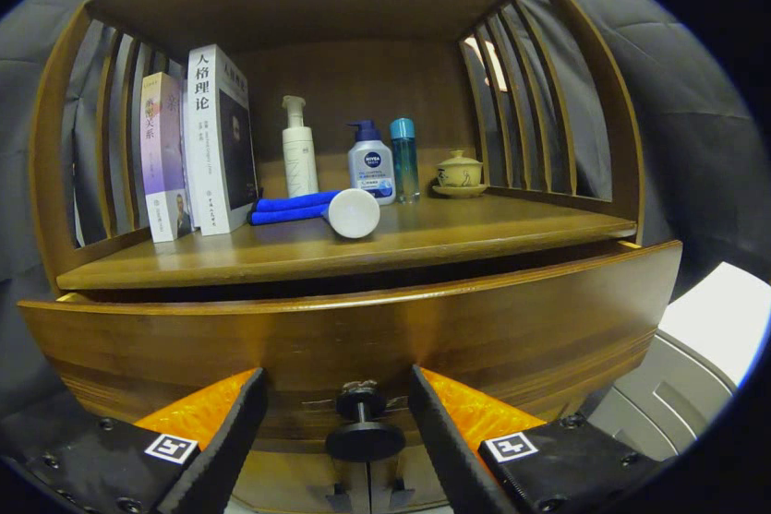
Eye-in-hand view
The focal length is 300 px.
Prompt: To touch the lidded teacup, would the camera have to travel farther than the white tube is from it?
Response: yes

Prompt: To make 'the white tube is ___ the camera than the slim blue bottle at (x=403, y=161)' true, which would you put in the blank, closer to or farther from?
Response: closer to

